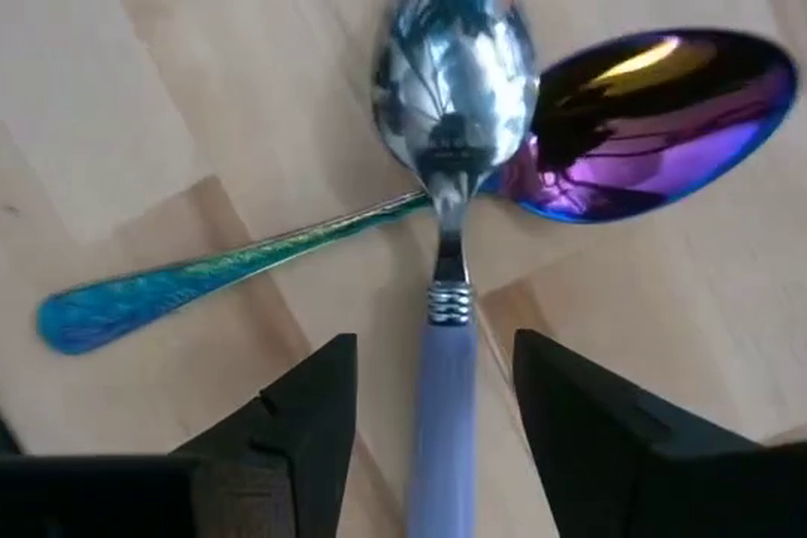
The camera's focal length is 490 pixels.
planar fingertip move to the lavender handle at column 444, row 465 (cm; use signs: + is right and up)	[0, -3]
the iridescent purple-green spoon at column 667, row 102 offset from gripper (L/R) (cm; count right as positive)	4
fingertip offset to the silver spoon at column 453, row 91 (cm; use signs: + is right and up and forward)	[0, 6, 0]
